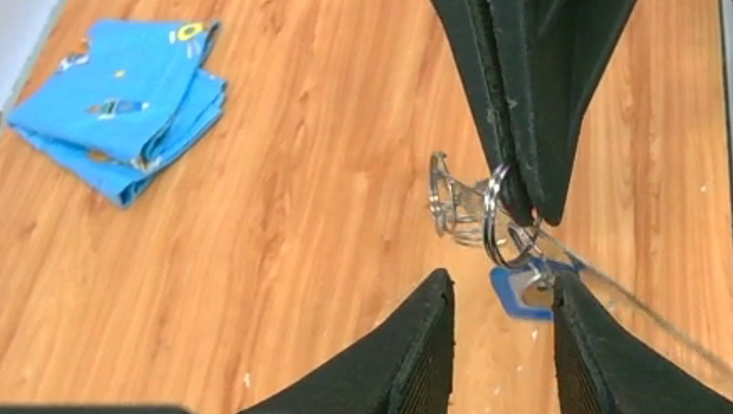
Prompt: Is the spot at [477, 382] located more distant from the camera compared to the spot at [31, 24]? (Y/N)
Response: N

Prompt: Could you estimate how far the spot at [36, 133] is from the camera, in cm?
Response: About 76.1cm

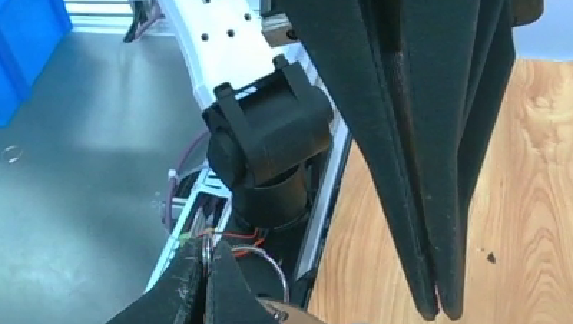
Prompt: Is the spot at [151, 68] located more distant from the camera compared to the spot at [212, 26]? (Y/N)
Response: Y

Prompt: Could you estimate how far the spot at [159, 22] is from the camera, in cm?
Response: About 78.6cm

